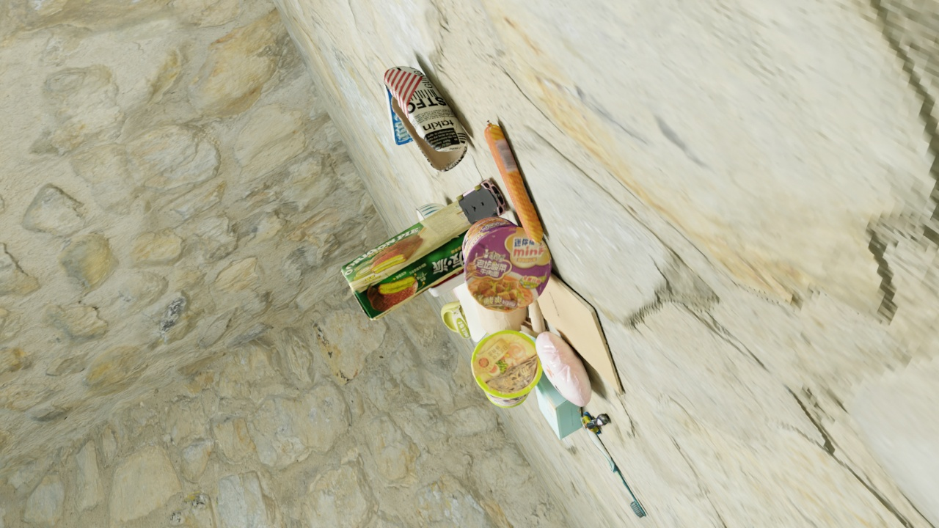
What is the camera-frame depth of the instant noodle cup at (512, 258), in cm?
86.5
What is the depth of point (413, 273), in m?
1.023
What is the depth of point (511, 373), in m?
1.045
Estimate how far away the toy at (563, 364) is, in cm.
100.3
